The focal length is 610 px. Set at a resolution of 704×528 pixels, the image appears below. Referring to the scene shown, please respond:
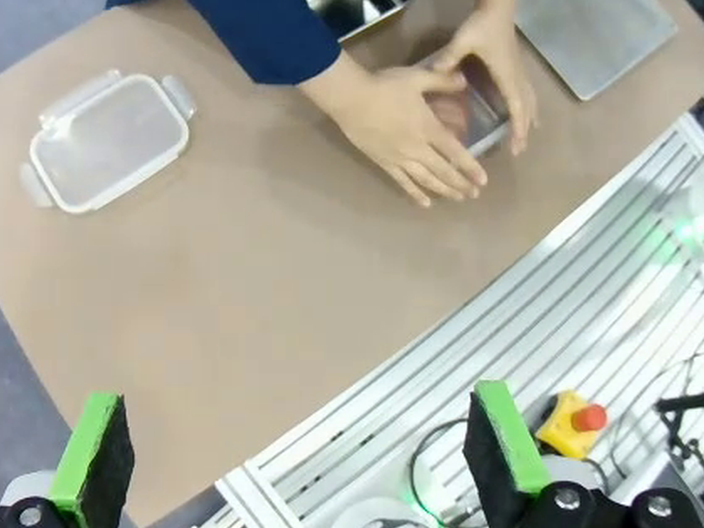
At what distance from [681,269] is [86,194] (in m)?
0.944

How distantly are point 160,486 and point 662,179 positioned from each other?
0.945 m

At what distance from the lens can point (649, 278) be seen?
0.947 metres

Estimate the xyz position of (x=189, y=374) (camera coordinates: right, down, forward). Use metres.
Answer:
(-0.181, 0.125, 0.660)

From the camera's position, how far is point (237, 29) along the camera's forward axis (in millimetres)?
585

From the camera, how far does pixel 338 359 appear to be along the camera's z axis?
692 millimetres

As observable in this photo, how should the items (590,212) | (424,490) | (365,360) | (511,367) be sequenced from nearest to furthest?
(365,360) → (424,490) → (511,367) → (590,212)

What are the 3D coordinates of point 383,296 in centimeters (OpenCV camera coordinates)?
(3.8, 3.9, 71.8)

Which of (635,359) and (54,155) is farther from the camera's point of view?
(635,359)

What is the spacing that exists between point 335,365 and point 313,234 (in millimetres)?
157

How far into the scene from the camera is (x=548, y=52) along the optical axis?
0.845 meters

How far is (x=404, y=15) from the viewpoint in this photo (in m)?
0.820

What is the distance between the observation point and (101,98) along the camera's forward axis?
70.8 centimetres

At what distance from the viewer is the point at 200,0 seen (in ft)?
1.900

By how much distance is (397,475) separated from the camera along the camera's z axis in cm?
80.5

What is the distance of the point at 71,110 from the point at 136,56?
116 mm

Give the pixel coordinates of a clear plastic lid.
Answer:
[106, 135]
